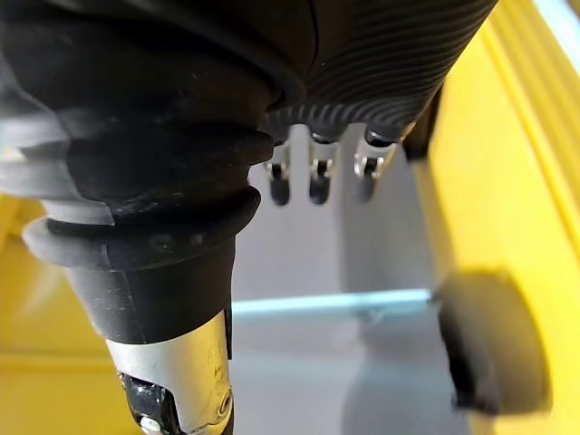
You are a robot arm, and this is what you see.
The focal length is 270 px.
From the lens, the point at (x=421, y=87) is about 88 mm away.
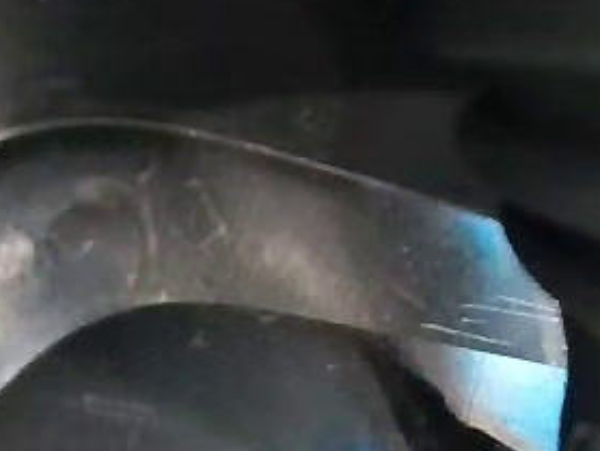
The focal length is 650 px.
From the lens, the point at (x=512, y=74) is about 72 mm away.
